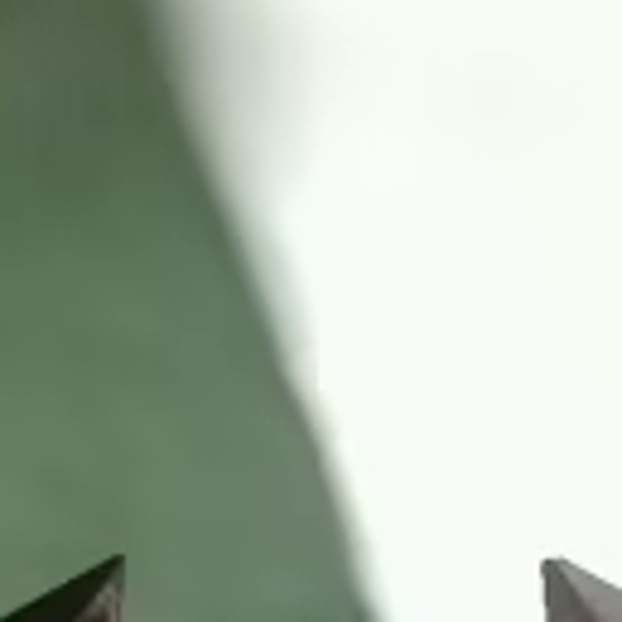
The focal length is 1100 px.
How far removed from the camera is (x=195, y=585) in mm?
258

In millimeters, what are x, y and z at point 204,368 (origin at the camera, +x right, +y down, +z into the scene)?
(-22, 12, 229)

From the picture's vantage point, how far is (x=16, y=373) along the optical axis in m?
0.24

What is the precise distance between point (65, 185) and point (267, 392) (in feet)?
0.19

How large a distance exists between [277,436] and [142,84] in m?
0.08

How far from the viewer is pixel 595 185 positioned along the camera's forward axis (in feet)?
0.60

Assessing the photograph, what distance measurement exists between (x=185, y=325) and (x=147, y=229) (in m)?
0.02

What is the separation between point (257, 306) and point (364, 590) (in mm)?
76

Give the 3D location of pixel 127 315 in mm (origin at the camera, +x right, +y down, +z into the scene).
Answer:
(-37, 1, 227)

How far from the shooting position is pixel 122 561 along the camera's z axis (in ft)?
0.62

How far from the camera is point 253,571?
25.3 centimetres

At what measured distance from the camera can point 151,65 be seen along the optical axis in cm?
20.2

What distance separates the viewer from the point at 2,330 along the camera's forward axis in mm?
234

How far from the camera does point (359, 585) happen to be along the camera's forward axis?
25.3 centimetres

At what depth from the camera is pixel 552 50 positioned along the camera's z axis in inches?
6.84

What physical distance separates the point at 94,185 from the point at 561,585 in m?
0.11

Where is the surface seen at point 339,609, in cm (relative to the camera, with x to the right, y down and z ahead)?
(0.7, 7.1, 25.8)

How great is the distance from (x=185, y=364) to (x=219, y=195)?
0.127ft
